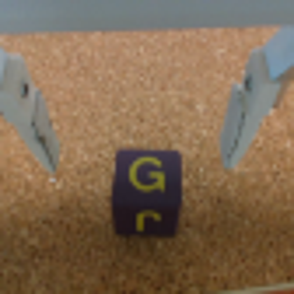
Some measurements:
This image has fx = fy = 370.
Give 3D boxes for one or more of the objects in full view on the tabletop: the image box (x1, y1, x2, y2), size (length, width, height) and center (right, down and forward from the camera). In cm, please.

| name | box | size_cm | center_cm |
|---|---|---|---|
| dark purple cube | [112, 150, 182, 234] | [3.5, 3.4, 3.6] | [0.0, 2.7, 20.2] |

